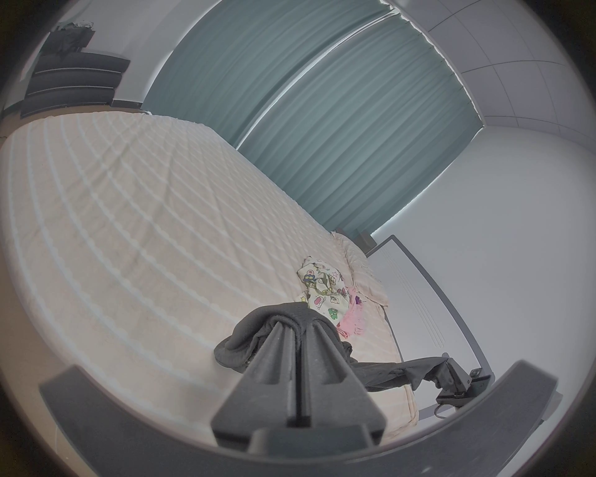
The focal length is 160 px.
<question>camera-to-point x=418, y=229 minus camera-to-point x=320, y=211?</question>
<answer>about -485 millimetres</answer>
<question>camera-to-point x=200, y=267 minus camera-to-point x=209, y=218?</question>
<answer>about -132 millimetres</answer>
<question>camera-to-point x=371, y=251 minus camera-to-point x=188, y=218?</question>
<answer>about 1209 millimetres</answer>
